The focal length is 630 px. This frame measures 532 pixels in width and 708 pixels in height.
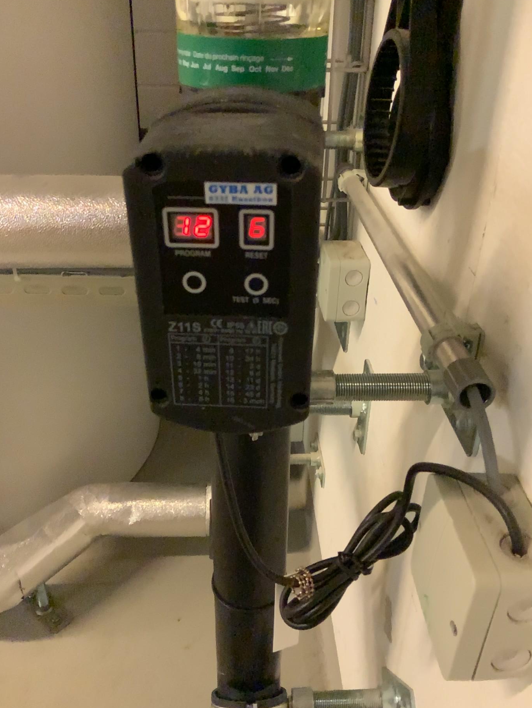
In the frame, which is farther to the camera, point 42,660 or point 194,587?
point 194,587

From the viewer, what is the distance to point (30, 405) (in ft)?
3.89

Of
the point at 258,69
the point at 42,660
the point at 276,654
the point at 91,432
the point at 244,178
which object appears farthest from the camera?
the point at 91,432

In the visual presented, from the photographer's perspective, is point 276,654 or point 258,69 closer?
point 258,69

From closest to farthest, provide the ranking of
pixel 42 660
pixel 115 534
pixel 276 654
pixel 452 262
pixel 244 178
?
pixel 244 178, pixel 452 262, pixel 276 654, pixel 42 660, pixel 115 534

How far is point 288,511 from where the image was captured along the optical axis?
4.82 feet

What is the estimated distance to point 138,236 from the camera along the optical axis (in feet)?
1.16

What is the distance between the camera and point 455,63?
0.42 metres

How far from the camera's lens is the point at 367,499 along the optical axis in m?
0.79

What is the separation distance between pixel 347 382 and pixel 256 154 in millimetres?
239

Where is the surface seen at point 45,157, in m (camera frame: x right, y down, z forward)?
(-0.36, -0.32, 1.02)

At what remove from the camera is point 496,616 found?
0.31m

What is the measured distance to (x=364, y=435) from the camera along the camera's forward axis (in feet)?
2.49

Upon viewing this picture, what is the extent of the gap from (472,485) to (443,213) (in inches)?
8.3

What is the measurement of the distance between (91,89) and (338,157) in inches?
23.4

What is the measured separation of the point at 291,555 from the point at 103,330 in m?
0.62

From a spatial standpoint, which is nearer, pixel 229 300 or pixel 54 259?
pixel 229 300

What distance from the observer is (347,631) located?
88cm

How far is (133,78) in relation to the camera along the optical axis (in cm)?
124

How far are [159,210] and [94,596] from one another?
1.15 metres

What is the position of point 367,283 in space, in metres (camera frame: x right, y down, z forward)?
(0.12, -0.08, 0.72)

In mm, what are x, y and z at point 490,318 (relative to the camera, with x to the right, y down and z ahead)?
(139, -22, 388)

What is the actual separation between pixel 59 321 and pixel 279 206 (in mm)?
1017
